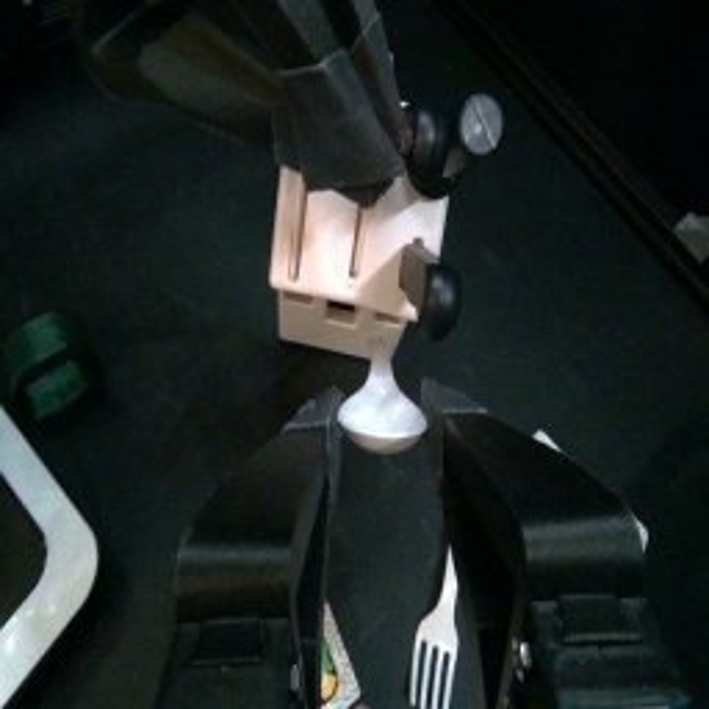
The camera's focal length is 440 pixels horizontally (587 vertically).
depth of the spot at column 546, row 607 = 7.1 cm.
depth of the spot at column 574, row 555 = 7.1 cm.
depth of the spot at column 297, row 444 = 10.3 cm.
depth of the spot at column 538, row 574 = 7.1 cm.
depth of the spot at column 654, row 671 = 6.4 cm.
depth of the spot at column 256, row 591 = 7.0 cm.
